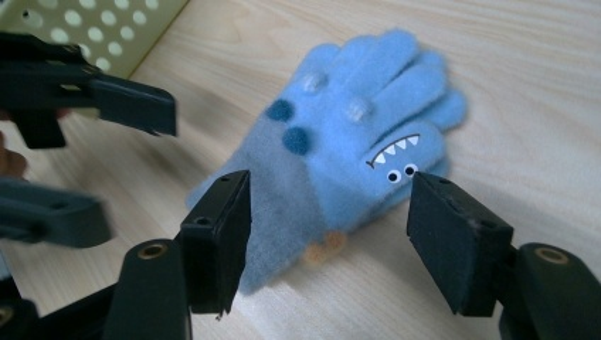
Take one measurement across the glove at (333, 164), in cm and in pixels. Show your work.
Real span ≈ 7.4 cm
Endpoints: (282, 92), (371, 219)
Span in the image = √((371 - 282)² + (219 - 92)²) = 155 px
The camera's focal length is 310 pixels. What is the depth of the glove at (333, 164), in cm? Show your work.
Depth = focal length × real span / span in the image = 310 × 7.4 / 155 = 14.8 cm
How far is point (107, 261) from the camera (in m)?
0.199
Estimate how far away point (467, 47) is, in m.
0.145
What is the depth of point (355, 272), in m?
0.136
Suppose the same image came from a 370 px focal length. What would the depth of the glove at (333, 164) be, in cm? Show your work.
Depth = focal length × real span / span in the image = 370 × 7.4 / 155 = 17.7 cm
